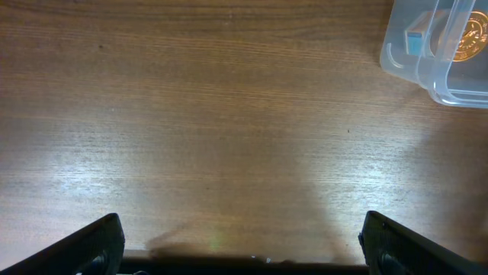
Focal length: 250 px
Operator: Determine whether the container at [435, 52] is within 0.08m of the end-effector fingertips.
(A) No (B) Yes
Robot: (A) No
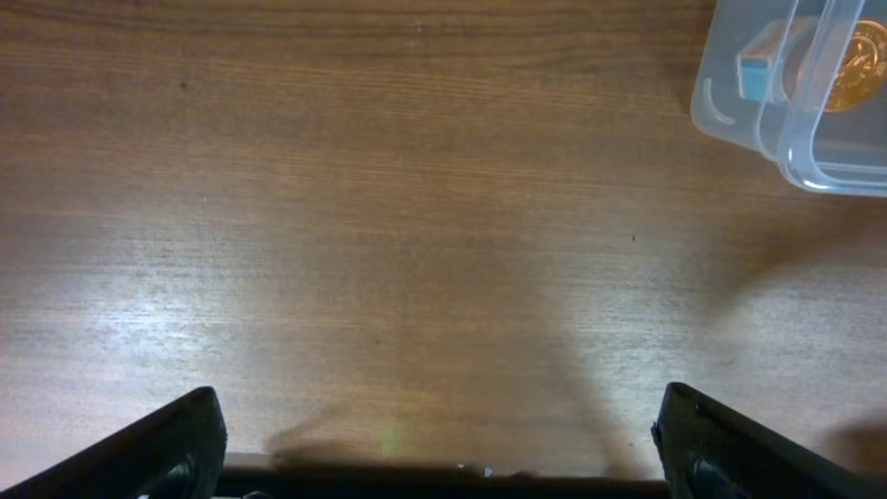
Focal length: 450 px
Operator: Determine whether the container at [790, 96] is within 0.4m of the end-effector fingertips.
(A) No (B) Yes
Robot: (B) Yes
